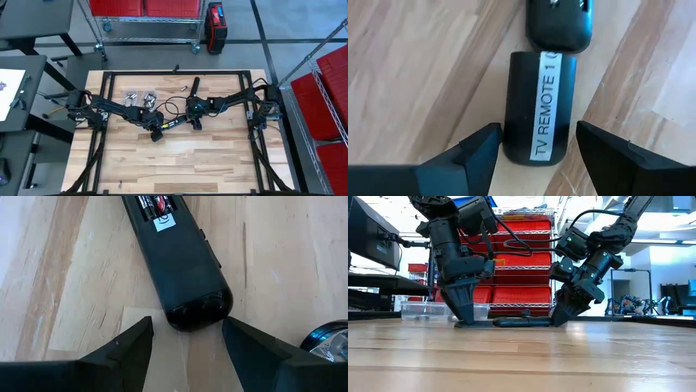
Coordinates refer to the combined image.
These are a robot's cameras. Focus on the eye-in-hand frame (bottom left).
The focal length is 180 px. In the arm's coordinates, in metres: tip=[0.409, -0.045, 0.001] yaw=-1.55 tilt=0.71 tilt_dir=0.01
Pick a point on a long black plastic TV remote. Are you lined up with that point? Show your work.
Long black plastic TV remote: at (179, 255)
Spot straight below the gripper: (190, 324)
Offset right in the picture: about -0.007 m
Offset up in the picture: about 0.038 m
Picture right, in the arm's axes = (cos(yaw), sin(yaw)) = (cos(-1.55), sin(-1.55)) = (0.021, -1.000)
Picture up, in the arm's axes = (-sin(yaw), cos(yaw)) = (1.000, 0.021)
Move = offset right * picture right + offset up * picture up = -0.007 * (0.021, -1.000) + 0.038 * (1.000, 0.021) = (0.038, 0.008) m
New position = tip + move = (0.409, -0.045) + (0.038, 0.008) = (0.447, -0.037) m
Distance to move = sqrt(0.038^2 + 0.008^2) = 0.039 m
Lined up (within 0.02 m)? 0.039 >= 0.02, so no
